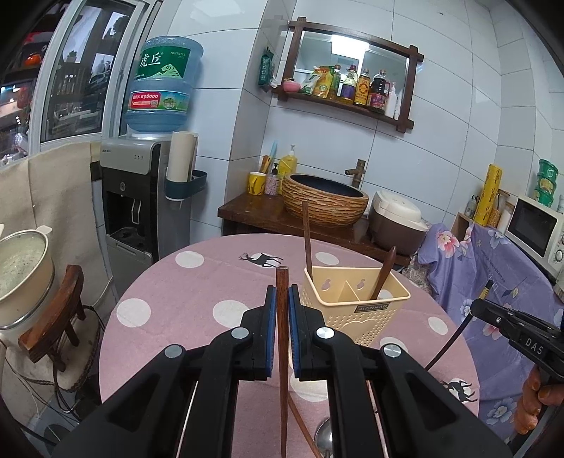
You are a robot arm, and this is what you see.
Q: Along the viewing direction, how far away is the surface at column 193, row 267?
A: 46.0 cm
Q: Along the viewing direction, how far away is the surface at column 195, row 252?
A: 51.3 cm
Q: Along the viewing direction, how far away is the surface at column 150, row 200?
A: 62.1 cm
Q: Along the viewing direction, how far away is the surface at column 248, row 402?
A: 22.0 cm
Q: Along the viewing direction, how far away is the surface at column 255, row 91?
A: 78.5 cm
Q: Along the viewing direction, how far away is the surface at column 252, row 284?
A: 45.3 cm
